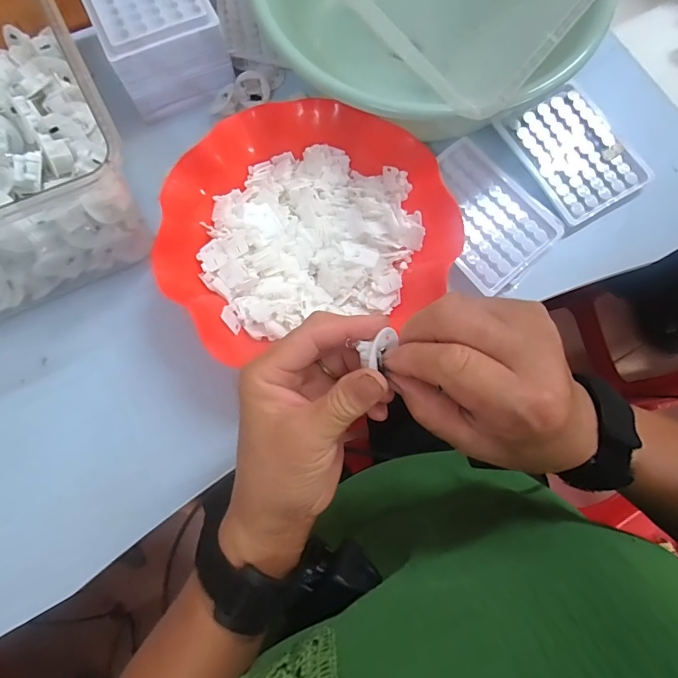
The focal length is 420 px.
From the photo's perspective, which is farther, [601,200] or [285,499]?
[601,200]

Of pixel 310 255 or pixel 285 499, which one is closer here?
pixel 285 499

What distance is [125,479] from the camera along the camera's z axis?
0.347m

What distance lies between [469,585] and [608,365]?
3.038ft

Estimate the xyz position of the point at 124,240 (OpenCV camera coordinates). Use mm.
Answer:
(-168, -78, 332)

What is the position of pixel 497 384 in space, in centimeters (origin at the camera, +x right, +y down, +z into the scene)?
(6.6, 1.8, 17.6)

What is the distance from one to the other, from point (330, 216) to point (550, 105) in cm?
24.4

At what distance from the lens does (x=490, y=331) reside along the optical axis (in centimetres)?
18.4

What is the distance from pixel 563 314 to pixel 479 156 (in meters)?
0.765

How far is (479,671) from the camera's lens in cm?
17.8

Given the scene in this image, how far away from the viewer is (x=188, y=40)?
1.151 ft

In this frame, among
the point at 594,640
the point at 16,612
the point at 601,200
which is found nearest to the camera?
the point at 594,640

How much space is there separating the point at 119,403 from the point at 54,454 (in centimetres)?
5.8

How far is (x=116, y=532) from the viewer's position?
33.4cm

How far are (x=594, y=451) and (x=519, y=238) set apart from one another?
21.4cm

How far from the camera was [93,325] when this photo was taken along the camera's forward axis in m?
0.378

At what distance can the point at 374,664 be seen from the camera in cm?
18.8

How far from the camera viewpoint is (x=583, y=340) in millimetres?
1000

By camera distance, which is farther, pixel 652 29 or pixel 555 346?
pixel 652 29

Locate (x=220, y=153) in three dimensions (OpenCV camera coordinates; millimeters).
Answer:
(-97, -153, 343)

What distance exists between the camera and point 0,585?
0.312 m

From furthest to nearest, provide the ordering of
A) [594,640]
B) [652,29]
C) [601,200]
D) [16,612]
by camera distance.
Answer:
[652,29] → [601,200] → [16,612] → [594,640]

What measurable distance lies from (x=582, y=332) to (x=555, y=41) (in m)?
0.864
